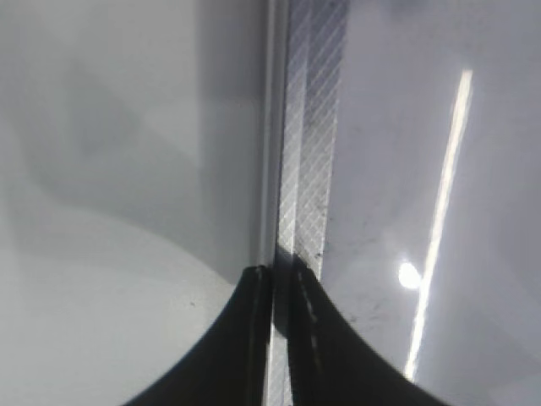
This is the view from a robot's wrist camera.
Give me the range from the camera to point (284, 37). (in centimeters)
Roughly 9.3 cm.
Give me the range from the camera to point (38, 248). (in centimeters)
Roughly 10.0 cm.
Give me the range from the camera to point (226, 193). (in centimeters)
Roughly 10.9 cm.
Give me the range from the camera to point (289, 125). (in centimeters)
Roughly 10.0 cm.
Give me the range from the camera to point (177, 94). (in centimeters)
Roughly 9.6 cm.
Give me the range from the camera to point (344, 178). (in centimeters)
Roughly 11.1 cm.
